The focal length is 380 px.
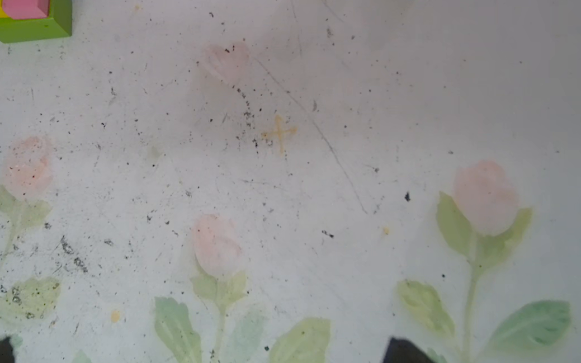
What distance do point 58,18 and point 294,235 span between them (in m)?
0.23

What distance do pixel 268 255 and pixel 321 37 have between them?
15.7 centimetres

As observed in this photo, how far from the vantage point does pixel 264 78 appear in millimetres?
284

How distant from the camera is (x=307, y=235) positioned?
280mm

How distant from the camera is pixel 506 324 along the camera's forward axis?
291mm

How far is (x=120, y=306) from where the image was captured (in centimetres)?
26.2

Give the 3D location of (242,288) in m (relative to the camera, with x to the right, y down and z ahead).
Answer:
(-0.036, 0.070, 0.273)

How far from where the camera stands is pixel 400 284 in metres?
0.28

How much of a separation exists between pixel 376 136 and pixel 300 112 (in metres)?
0.06

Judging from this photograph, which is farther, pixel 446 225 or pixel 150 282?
pixel 446 225

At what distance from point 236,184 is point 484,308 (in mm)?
177

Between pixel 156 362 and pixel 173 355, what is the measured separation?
0.01 m

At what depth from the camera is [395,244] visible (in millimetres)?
286

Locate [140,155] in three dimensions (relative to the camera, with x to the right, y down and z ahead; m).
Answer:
(-0.115, -0.017, 0.270)

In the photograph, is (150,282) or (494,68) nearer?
(150,282)

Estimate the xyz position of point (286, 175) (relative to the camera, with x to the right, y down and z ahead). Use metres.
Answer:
(-0.006, -0.004, 0.281)

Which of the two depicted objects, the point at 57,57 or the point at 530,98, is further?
the point at 530,98

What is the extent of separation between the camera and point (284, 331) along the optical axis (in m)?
0.27

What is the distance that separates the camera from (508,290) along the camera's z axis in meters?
0.29

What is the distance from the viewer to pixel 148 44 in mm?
276

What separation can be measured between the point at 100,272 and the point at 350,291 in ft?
0.58
